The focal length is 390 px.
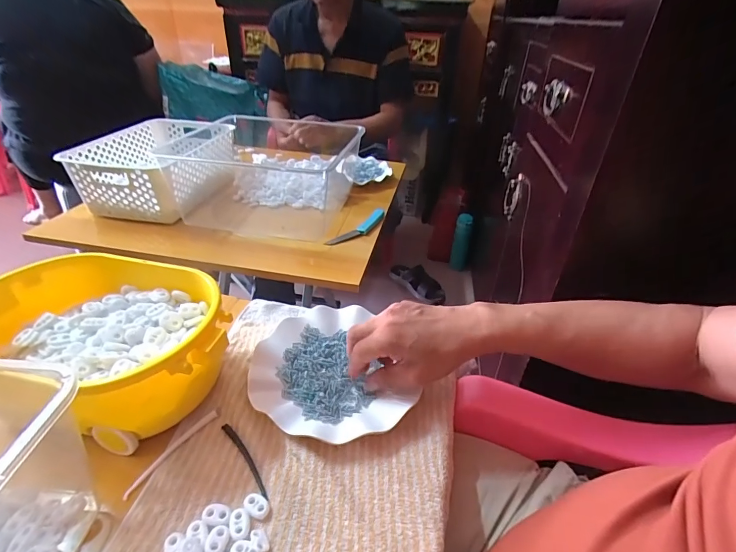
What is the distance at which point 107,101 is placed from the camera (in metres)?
1.323

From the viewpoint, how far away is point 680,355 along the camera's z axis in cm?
36.0

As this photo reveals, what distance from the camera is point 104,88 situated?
1.305m

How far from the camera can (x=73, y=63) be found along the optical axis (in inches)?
47.89

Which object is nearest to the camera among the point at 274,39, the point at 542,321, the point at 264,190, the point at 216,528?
the point at 216,528

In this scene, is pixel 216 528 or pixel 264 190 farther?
pixel 264 190

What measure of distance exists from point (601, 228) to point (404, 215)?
133.7 cm

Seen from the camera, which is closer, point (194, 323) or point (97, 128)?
point (194, 323)

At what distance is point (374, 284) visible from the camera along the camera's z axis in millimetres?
1389

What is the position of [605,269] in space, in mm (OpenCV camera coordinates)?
(342, -10, 560)

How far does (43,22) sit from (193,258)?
1105 mm

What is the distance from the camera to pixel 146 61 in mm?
1279

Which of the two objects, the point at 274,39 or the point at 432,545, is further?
the point at 274,39

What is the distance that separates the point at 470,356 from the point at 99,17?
59.15 inches

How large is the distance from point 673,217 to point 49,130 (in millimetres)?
1660

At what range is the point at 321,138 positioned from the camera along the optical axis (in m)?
1.102

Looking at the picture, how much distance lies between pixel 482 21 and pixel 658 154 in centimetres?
174.8

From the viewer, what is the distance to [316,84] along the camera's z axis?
129.3cm

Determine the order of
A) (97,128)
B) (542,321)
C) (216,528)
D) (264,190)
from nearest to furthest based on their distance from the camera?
(216,528) → (542,321) → (264,190) → (97,128)

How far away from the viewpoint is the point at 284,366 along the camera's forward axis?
0.431 metres

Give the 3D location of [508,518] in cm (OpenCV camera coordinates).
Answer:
(13.1, 22.7, 36.3)

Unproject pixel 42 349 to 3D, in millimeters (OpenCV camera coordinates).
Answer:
(-321, 72, 382)

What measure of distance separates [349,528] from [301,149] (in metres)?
1.043
